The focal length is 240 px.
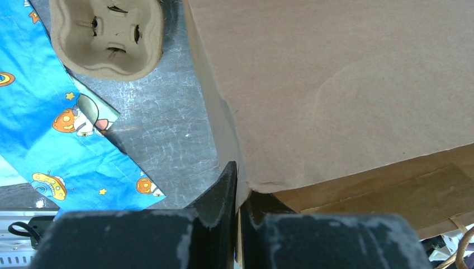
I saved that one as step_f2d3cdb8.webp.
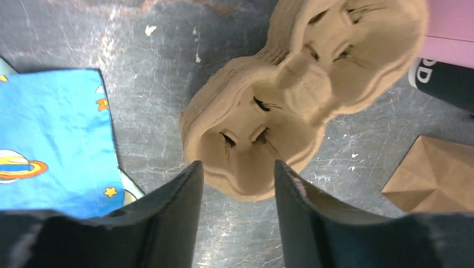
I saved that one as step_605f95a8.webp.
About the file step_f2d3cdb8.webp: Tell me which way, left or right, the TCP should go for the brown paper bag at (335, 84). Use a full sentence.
To reach the brown paper bag at (335, 84), the hand has to go right.
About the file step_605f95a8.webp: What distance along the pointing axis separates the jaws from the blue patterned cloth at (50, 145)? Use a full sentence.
The fingertips would come level with the blue patterned cloth at (50, 145) after a forward move of 5.3 centimeters.
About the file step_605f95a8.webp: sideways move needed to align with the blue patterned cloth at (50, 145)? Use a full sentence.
To line the gripper up with the blue patterned cloth at (50, 145), it needs to move 17.3 centimeters to the left.
